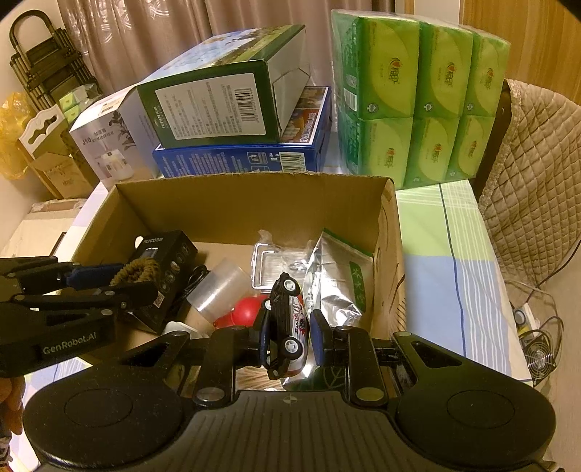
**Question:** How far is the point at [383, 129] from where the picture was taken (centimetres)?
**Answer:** 30.5 cm.

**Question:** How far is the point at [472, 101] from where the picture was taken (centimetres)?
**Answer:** 26.9 cm.

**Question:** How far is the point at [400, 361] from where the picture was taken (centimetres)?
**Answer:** 7.5 cm.

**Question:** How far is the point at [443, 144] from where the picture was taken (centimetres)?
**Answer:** 32.9 cm.

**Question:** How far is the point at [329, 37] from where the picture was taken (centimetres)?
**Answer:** 91.0 cm.

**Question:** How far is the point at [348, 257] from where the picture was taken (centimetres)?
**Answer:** 29.7 cm.

